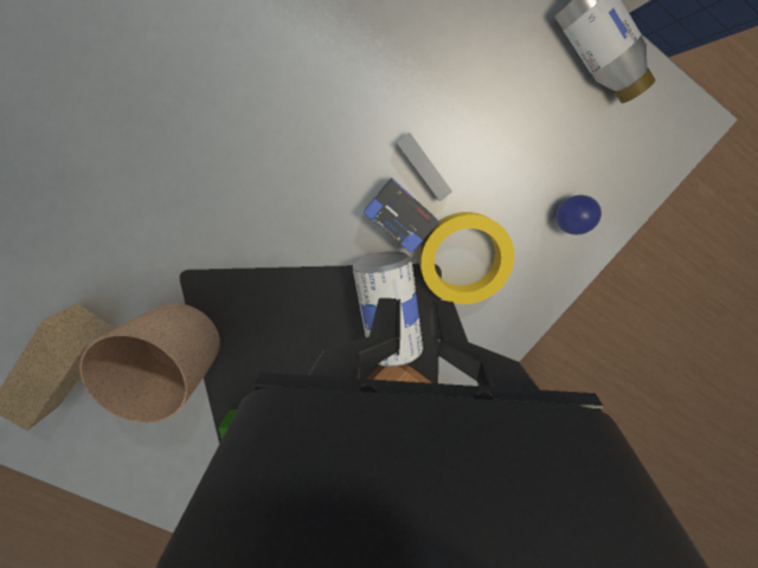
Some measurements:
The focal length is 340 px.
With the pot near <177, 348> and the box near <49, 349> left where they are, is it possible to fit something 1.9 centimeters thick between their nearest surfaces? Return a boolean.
True
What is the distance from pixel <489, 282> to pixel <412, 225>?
About 11.6 centimeters
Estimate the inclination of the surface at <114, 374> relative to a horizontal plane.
About 87 degrees
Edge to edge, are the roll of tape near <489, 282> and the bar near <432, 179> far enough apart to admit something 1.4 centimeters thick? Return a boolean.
True
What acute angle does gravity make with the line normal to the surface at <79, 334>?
About 89 degrees
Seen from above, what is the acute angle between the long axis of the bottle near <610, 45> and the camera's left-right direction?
About 47 degrees
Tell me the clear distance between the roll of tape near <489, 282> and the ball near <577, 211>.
About 5.3 centimeters
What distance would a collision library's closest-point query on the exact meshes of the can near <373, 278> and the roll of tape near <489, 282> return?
About 1.2 centimeters
